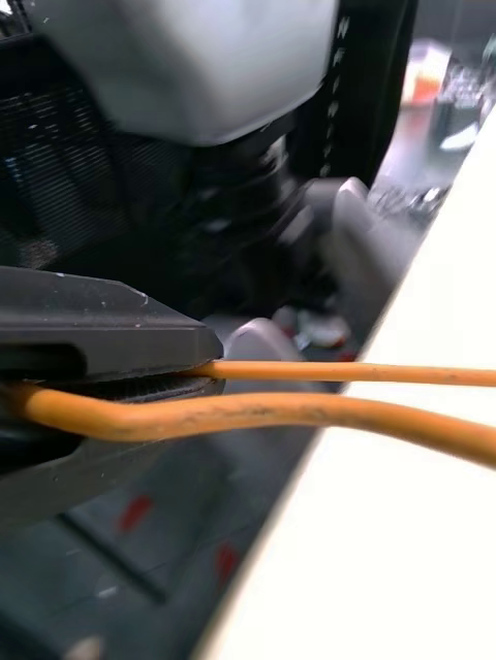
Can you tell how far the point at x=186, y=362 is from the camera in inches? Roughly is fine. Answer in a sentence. Looking through the camera, the point at x=186, y=362 is about 3 in away.
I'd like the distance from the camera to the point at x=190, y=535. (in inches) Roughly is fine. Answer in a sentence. The estimated depth of the point at x=190, y=535 from the camera is 31 in.
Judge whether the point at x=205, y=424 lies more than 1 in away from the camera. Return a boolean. true
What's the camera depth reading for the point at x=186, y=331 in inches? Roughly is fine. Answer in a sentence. The image puts the point at x=186, y=331 at a depth of 3 in.
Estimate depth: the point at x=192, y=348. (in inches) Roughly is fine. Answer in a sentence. Measured from the camera, the point at x=192, y=348 is 3 in away.
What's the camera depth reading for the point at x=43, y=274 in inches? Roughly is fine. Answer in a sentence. The point at x=43, y=274 sits 2 in from the camera.
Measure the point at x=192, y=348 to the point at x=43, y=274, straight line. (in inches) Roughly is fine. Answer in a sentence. In the real scene, the point at x=192, y=348 and the point at x=43, y=274 are separated by 1 in, point to point.
